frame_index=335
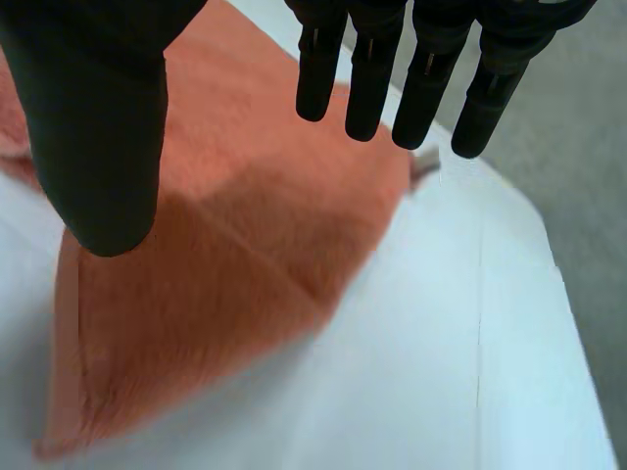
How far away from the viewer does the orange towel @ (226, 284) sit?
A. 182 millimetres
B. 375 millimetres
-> A
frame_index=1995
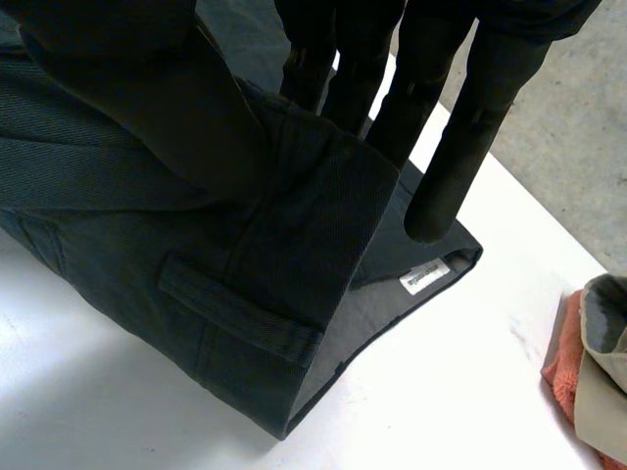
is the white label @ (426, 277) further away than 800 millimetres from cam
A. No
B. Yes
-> A
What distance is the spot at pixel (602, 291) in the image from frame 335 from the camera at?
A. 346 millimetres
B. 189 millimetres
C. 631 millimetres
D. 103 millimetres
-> C
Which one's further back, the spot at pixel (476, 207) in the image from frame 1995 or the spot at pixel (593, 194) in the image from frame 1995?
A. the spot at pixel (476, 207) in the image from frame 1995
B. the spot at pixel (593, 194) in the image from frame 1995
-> B
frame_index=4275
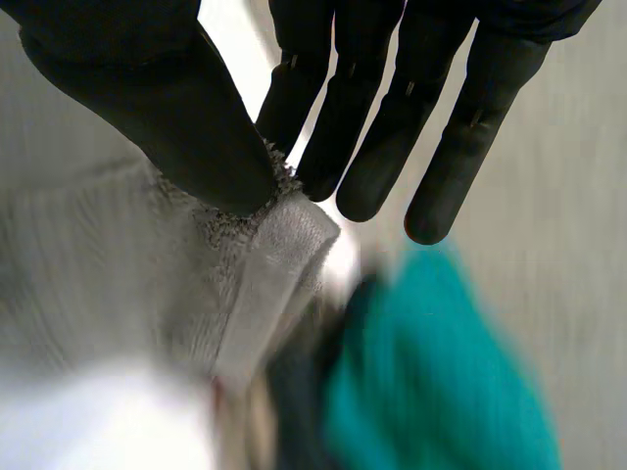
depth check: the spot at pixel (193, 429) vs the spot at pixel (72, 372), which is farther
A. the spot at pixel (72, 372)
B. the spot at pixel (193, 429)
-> B
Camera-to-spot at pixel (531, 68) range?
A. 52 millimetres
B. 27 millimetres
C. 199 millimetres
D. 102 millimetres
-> D
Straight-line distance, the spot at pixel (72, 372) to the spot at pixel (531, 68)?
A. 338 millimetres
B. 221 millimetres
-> B
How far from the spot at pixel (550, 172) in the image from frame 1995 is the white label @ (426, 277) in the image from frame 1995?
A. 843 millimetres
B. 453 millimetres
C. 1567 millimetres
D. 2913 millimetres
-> B
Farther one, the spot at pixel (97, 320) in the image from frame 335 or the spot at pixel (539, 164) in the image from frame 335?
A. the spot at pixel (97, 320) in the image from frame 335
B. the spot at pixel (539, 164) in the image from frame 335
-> B
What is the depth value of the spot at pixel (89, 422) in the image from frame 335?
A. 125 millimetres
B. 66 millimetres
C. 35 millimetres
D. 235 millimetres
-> A
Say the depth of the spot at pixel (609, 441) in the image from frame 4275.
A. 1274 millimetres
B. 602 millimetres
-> B
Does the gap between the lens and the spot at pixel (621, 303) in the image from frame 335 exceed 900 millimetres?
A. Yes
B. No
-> B
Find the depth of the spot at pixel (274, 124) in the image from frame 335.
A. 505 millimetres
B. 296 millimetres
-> B
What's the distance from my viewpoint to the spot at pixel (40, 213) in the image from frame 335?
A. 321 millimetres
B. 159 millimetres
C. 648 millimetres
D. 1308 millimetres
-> B
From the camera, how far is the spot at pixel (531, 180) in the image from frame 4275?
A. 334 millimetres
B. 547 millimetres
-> B
